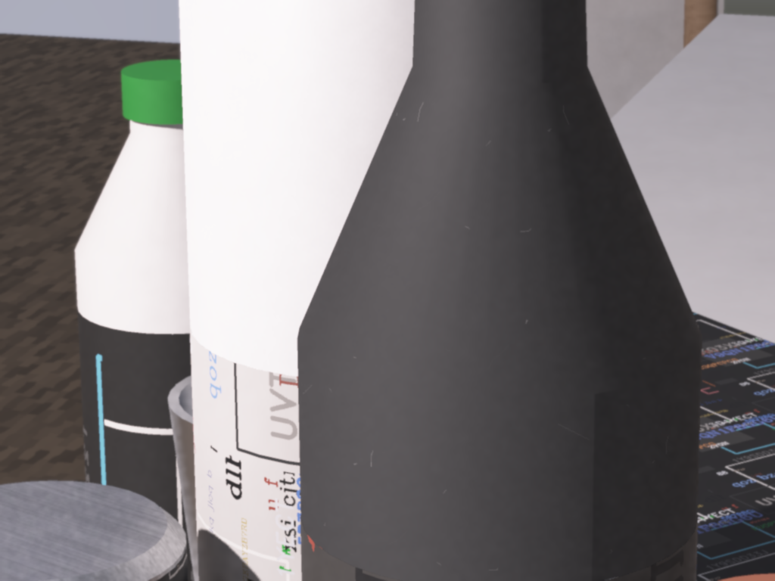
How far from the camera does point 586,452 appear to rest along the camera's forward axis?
1.456 feet

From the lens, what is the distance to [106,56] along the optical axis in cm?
550.8

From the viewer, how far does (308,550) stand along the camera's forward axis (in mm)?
475

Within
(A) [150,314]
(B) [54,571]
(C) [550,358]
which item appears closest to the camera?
(C) [550,358]

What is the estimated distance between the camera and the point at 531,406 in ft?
1.439

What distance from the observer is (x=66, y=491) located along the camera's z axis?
0.574 meters

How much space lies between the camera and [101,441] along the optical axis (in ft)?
2.483

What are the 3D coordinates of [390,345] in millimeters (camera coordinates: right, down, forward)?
(0, 10, 445)

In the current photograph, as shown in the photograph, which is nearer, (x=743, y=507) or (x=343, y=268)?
(x=343, y=268)

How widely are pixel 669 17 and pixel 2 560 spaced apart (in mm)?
1686

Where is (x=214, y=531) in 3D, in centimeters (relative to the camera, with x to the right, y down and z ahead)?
(-4.0, 5.5, 57.8)

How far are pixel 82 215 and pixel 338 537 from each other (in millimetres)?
3806

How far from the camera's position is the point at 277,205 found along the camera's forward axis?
1.765ft

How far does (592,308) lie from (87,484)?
0.175 meters

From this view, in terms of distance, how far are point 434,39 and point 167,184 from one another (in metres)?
0.297

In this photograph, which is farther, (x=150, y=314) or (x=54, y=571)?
(x=150, y=314)

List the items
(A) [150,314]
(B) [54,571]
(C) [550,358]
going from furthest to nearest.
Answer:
(A) [150,314], (B) [54,571], (C) [550,358]

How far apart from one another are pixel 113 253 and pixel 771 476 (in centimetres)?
21.0

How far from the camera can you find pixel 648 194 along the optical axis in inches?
51.42

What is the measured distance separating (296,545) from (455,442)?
0.126 meters

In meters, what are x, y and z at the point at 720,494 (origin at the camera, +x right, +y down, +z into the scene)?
(0.099, 0.061, 0.752)

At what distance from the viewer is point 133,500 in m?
0.568

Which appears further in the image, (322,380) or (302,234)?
(302,234)
